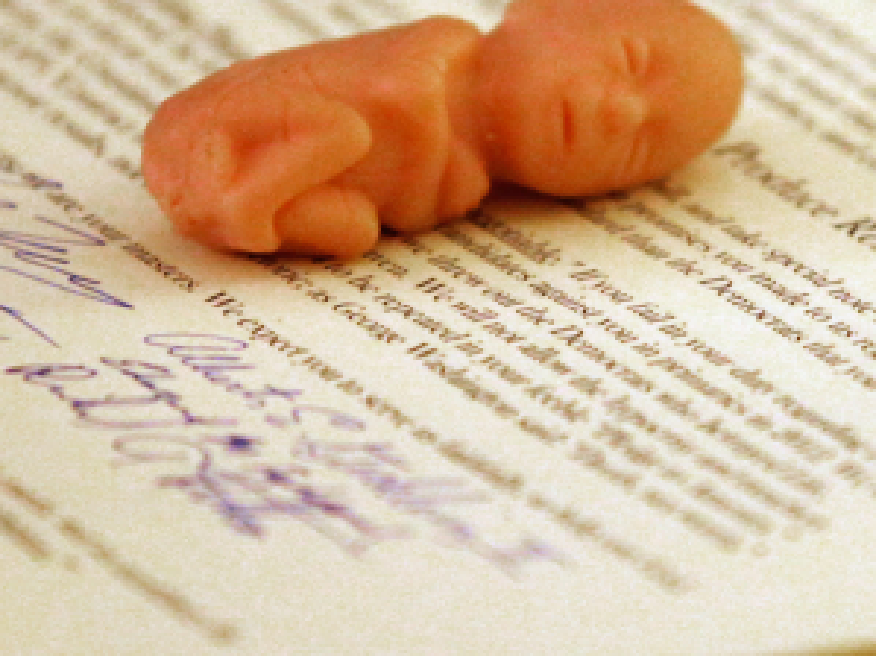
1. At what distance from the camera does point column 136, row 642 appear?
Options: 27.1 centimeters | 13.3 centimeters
27.1 centimeters
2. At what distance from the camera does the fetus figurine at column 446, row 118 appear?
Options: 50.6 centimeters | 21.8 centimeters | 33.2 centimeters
33.2 centimeters
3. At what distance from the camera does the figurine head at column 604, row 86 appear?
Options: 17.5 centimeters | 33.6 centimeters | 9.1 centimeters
33.6 centimeters
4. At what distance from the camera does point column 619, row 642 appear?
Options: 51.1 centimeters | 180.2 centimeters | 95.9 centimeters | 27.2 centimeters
27.2 centimeters
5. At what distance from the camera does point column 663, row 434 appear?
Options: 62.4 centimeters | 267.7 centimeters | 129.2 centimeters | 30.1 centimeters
30.1 centimeters
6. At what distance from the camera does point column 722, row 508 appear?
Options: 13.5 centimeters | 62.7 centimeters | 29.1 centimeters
29.1 centimeters
